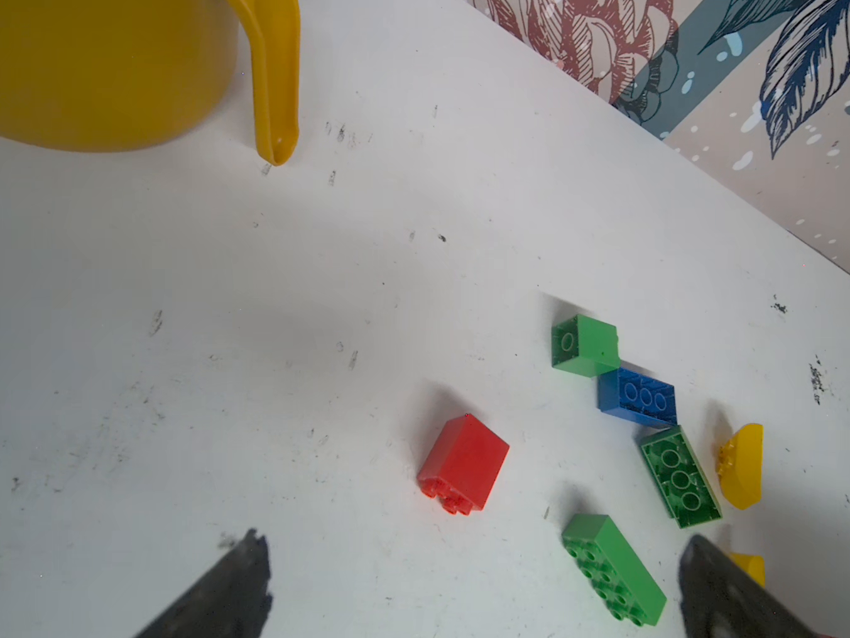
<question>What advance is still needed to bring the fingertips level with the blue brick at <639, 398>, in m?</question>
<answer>Roughly 0.203 m.</answer>
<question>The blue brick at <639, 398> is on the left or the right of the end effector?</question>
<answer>Right.</answer>
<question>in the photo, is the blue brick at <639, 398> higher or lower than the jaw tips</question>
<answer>Higher.</answer>
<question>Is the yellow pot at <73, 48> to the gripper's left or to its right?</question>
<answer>Left.</answer>
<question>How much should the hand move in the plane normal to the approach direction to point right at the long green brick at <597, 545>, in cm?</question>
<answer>Right by 7.7 cm, down by 14.5 cm.</answer>
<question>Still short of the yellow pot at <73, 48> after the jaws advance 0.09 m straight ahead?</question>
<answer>Yes.</answer>
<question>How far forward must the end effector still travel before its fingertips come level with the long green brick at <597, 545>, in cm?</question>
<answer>Roughly 10.8 cm.</answer>
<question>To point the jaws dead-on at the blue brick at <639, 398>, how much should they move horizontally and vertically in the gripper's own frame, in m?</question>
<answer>Right by 0.131 m, down by 0.114 m.</answer>
